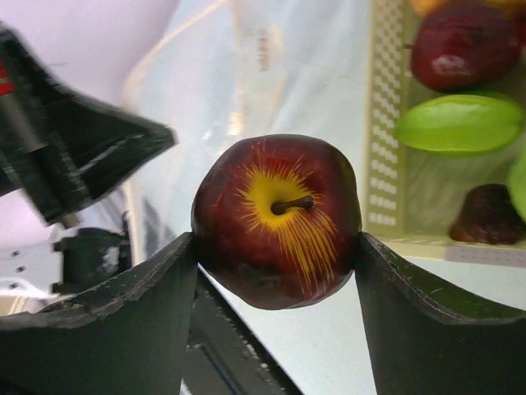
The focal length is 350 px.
<question>If a scanner read the photo column by column starting from the right, which would it reach first: the small dark red wrinkled fruit at (490, 224) or the dark red apple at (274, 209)? Format: JSON</question>
<answer>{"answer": "the small dark red wrinkled fruit"}</answer>
<question>If the camera's far clipping plane were pulled steadily inward, which of the dark red apple or the bright green fruit at (468, 123) would get clipped first? Format: JSON</question>
<answer>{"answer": "the bright green fruit"}</answer>
<question>Is the sign of range_to(the small dark red wrinkled fruit at (490, 224)) minus range_to(the dark red apple) negative or positive? Format: JSON</question>
<answer>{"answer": "positive"}</answer>
<question>Which horizontal direction in the camera image points from the dark red apple toward the bright green fruit at (468, 123): right or left? Format: JSON</question>
<answer>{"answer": "right"}</answer>
